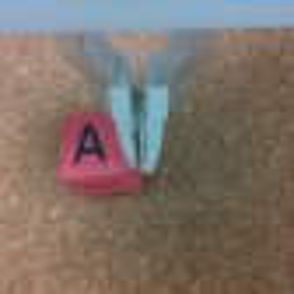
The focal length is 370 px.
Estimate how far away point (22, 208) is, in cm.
21.1
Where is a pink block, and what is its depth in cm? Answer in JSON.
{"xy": [92, 162], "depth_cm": 17.2}
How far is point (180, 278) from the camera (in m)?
0.191
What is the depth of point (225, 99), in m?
0.227
